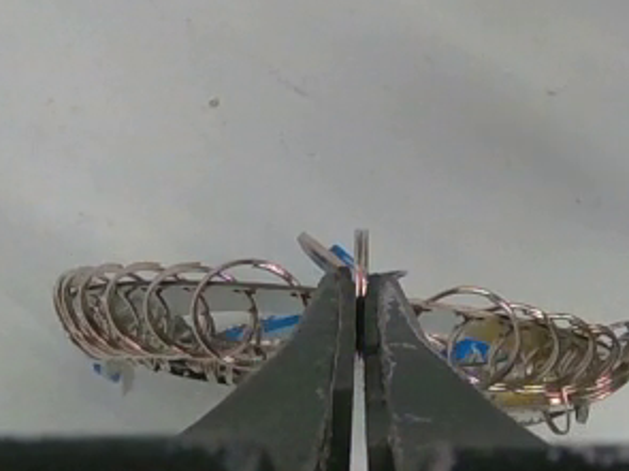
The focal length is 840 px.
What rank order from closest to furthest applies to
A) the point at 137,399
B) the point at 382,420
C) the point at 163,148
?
1. the point at 382,420
2. the point at 137,399
3. the point at 163,148

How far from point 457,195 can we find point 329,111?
0.211ft

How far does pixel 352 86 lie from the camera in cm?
35.5

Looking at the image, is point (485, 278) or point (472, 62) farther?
point (472, 62)

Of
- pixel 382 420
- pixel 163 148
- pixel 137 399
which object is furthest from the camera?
pixel 163 148

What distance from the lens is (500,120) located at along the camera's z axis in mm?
351

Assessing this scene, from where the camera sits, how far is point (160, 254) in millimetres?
332

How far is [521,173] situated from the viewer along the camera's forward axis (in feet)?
1.13

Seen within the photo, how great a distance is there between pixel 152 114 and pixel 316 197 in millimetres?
77

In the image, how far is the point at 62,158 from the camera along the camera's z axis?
34.4 cm

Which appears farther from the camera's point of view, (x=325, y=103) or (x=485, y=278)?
(x=325, y=103)

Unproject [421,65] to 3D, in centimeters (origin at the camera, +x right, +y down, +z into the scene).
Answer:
(4.7, -7.5, 35.8)

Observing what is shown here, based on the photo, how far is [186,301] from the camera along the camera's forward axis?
7.08 inches

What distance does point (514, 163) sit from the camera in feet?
1.14

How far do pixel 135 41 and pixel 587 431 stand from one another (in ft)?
0.80

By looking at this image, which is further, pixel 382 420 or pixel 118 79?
pixel 118 79

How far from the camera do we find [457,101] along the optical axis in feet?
1.16

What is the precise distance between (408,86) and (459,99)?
0.02 m

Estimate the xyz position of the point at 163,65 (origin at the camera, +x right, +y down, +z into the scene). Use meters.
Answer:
(-0.064, -0.073, 0.357)

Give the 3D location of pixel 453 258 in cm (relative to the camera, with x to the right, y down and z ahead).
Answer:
(5.6, 0.9, 33.3)

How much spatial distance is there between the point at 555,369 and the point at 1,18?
0.947 ft

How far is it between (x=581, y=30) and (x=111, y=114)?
0.686 feet

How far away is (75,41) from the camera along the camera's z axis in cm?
35.9
